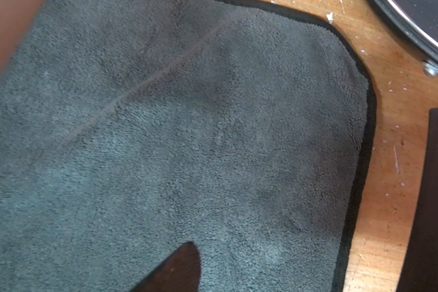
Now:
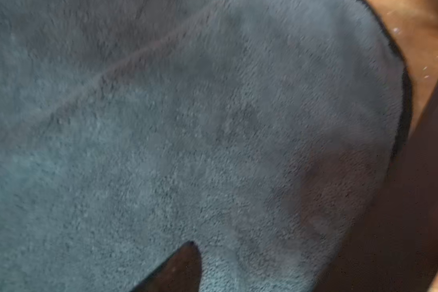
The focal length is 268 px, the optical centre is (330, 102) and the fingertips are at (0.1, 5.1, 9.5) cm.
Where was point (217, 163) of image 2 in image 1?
[211, 170]
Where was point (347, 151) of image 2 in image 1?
[321, 157]
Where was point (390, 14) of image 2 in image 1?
[358, 38]
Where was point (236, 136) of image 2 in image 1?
[226, 147]
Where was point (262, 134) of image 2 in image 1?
[248, 145]
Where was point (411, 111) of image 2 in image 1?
[376, 120]
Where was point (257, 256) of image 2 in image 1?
[245, 247]
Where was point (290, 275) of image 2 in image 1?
[273, 264]
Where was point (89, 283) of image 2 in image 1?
[108, 272]
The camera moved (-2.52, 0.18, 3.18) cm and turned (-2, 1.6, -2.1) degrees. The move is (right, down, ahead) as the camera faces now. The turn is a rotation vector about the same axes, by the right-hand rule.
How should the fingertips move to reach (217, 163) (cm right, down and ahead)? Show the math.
In image 1: (211, 170)
Lens distortion: small
Without the rotation = (211, 170) rotated by (2, -1.6, 2.1) degrees = (201, 156)
Disparity in x = 201 - 217 = -16 px
Pixels from centre = 201 - 330 = -129 px
Depth = (focal length * move right - pixels from centre * move ahead) / disparity = (268 * (-2.52) - (-129) * 3.18) / (-16) = (-675.36 - (-410.22)) / (-16) = -265.14 / (-16) = 16.6 cm
Right of the camera ≈ -7.0 cm
Down from the camera ≈ 3.5 cm
From the fingertips = (right, down, depth) - fingertips = (-7.0, 3.5, 16.6) - (0.1, 5.1, 9.5) = (-7.1, -1.6, 7.1) cm
If I closed now, would that point be between the fingertips? no
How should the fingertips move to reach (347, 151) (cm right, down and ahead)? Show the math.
In image 1: (321, 157)
Lens distortion: small
Without the rotation = (321, 157) rotated by (2, -1.6, 2.1) degrees = (312, 147)
Disparity in x = 312 - 347 = -35 px
Pixels from centre = 312 - 330 = -18 px
Depth = (focal length * move right - pixels from centre * move ahead) / disparity = (268 * (-2.52) - (-18) * 3.18) / (-35) = (-675.36 - (-57.24)) / (-35) = -618.12 / (-35) = 17.7 cm
Right of the camera ≈ 1.1 cm
Down from the camera ≈ 3.0 cm
From the fingertips = (right, down, depth) - fingertips = (1.1, 3.0, 17.7) - (0.1, 5.1, 9.5) = (1.0, -2.1, 8.2) cm
If I closed now, would that point be between the fingertips? no
